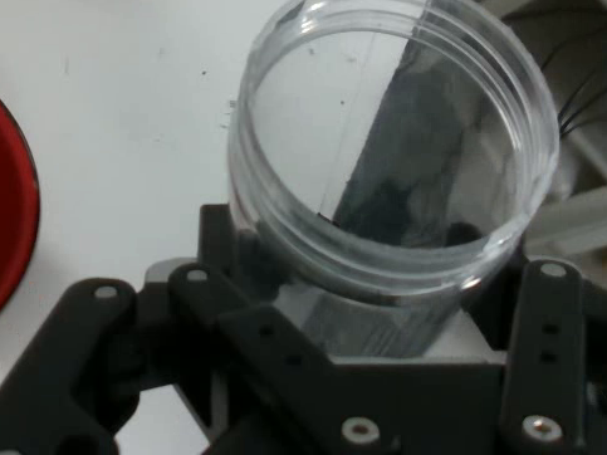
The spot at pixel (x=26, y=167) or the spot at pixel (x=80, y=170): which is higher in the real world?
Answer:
spot at pixel (x=26, y=167)
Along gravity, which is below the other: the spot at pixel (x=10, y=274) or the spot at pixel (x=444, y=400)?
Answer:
spot at pixel (x=10, y=274)
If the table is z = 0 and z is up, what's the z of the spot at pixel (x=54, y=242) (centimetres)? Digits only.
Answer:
0.0
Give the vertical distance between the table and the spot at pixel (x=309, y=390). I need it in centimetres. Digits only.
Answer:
31.3
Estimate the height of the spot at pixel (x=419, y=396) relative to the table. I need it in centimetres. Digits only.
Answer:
31.4
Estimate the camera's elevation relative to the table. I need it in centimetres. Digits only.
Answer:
39.6
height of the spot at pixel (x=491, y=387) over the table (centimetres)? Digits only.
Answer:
31.9
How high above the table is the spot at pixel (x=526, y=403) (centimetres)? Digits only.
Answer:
32.8
